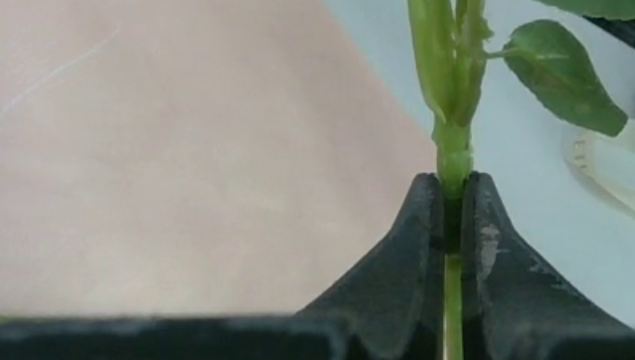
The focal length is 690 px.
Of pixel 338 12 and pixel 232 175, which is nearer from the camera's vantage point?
pixel 232 175

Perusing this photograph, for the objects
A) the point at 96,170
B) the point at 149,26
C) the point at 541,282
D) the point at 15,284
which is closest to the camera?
the point at 541,282

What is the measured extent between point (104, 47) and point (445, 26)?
0.356 metres

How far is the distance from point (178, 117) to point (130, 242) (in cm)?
7.8

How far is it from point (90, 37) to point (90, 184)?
97 millimetres

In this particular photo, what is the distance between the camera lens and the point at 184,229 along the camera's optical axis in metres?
0.386

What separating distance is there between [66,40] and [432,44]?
36.0cm

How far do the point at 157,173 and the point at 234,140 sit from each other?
0.045 m

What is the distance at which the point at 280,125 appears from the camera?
42.4 centimetres

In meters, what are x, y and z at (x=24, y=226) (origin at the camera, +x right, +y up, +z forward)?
(-0.138, -0.021, 0.376)

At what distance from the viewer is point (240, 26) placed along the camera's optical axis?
0.455m

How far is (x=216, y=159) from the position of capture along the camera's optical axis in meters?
0.408

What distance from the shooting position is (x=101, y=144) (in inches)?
15.86

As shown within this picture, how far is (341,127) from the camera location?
1.414 feet

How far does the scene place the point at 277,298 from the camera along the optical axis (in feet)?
1.233

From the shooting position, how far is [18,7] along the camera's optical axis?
437mm

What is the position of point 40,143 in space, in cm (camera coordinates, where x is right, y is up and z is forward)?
(-14.1, 2.1, 39.8)

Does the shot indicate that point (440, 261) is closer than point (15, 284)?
Yes

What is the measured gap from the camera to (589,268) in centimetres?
40.7

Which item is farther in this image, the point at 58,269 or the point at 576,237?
the point at 576,237

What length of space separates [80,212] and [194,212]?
2.12 inches

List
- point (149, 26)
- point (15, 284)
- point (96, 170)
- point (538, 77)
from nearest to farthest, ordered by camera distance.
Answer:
point (538, 77) < point (15, 284) < point (96, 170) < point (149, 26)

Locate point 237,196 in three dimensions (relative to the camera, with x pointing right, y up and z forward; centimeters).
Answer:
(-4.1, -0.8, 39.9)
